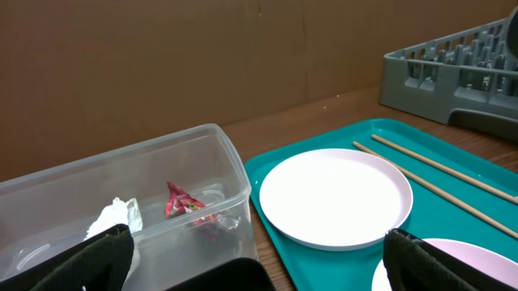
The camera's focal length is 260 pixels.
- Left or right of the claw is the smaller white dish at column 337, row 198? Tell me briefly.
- Right, I think.
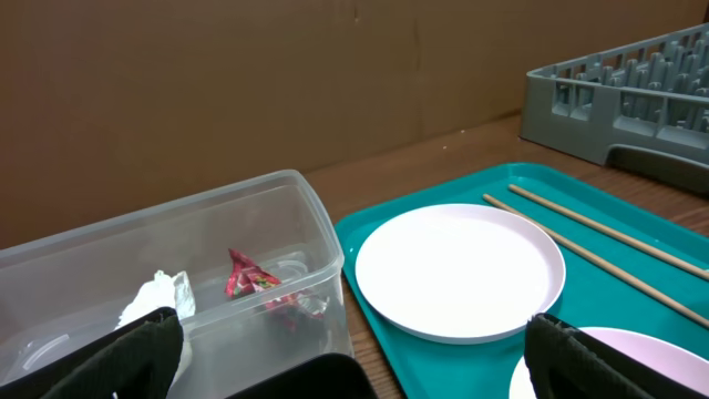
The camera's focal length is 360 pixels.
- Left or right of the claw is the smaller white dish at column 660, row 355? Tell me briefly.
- Right, I think.
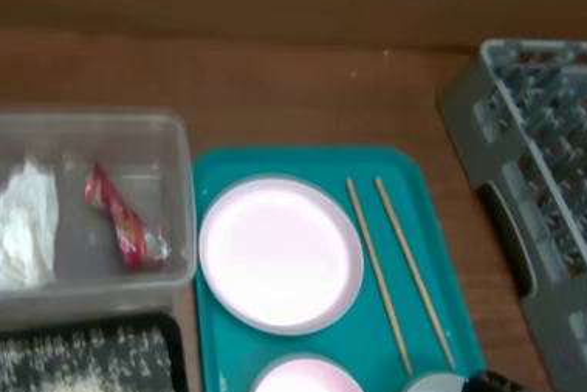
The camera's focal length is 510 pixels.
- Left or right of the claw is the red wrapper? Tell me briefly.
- Left, I think.
